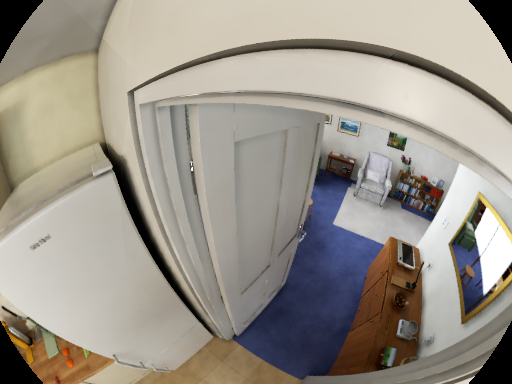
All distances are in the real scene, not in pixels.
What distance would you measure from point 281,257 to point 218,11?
4.369ft

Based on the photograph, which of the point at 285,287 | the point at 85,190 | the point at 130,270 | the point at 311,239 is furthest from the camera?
the point at 311,239

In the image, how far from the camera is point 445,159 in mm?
2467

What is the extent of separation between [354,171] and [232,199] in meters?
4.926

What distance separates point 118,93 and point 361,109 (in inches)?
18.82

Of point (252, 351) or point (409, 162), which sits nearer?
point (252, 351)

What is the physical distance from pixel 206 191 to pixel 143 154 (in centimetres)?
17.7

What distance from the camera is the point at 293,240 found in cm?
131.6

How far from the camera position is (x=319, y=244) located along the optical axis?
8.225 ft

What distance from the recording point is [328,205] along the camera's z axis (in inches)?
134.42

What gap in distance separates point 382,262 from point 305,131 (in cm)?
166.4

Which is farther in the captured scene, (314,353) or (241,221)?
(314,353)

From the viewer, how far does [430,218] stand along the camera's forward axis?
9.605ft

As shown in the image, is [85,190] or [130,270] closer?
[85,190]

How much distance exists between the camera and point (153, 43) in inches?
5.05

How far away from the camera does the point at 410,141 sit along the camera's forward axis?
3.043 m

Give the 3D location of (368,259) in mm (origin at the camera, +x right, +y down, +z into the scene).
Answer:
(1775, 1065, 2176)

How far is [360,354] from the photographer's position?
0.669 m

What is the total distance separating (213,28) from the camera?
0.083 m

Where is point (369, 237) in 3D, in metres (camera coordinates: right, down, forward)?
(2.049, 0.821, 2.575)

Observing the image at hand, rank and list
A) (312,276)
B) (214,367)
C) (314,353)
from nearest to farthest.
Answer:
(214,367) < (314,353) < (312,276)

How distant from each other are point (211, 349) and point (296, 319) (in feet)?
3.198

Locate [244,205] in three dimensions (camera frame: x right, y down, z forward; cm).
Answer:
(-4.0, 4.7, 59.8)
